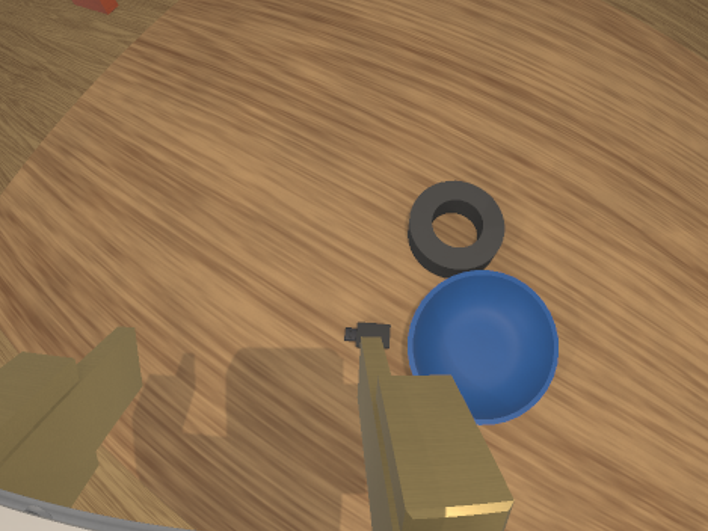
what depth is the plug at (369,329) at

~26.9 centimetres

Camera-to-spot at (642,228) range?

~28.8 centimetres

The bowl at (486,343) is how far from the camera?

~26.5 centimetres

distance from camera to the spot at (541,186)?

~30.2 centimetres

